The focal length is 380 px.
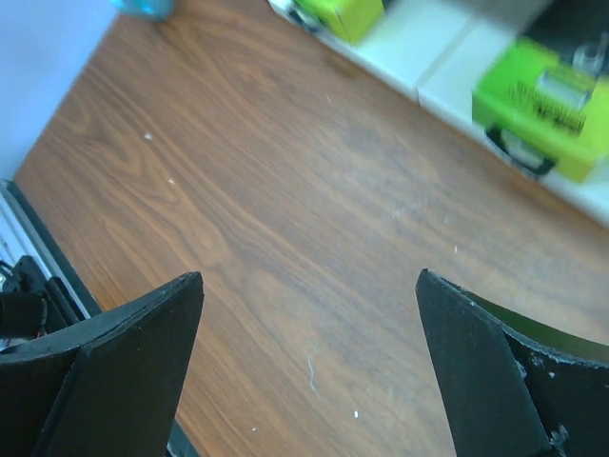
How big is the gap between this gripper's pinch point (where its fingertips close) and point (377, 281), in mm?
217

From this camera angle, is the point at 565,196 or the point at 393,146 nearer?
the point at 565,196

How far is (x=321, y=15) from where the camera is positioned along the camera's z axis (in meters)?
0.35

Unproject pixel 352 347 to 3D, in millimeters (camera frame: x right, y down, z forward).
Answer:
(38, 107, 354)

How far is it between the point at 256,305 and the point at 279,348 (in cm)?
5.3

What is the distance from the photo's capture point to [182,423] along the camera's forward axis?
16.35 inches

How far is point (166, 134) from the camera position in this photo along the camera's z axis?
1.653ft

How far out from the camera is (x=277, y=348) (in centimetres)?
38.4

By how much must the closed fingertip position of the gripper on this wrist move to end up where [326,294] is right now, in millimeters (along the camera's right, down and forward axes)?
(16, 42, 224)

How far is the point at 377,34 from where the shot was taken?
371mm

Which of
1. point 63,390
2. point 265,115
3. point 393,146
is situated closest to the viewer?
point 63,390

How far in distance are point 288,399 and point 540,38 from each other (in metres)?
0.37

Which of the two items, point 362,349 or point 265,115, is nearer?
point 362,349

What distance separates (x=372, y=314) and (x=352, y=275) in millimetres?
42

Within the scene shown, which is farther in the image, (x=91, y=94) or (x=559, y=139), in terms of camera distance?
(x=91, y=94)

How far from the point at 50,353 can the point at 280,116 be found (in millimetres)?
398

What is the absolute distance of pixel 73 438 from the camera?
71 mm

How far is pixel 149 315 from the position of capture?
0.333 ft

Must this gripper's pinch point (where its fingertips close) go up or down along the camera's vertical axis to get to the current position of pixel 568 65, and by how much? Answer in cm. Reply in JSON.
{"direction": "up", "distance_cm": 13.2}

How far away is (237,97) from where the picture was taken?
46.5 cm

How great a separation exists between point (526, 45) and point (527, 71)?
0.81 inches

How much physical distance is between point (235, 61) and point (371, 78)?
189 millimetres

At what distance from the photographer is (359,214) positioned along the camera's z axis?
375 mm

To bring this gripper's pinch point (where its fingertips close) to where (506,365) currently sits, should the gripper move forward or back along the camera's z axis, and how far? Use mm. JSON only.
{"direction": "back", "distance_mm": 68}

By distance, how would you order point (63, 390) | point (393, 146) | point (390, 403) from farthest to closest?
1. point (393, 146)
2. point (390, 403)
3. point (63, 390)

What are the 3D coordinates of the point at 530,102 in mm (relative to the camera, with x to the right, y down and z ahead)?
(151, -91, 255)

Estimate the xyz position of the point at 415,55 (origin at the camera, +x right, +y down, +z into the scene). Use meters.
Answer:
(0.098, -0.169, 0.351)
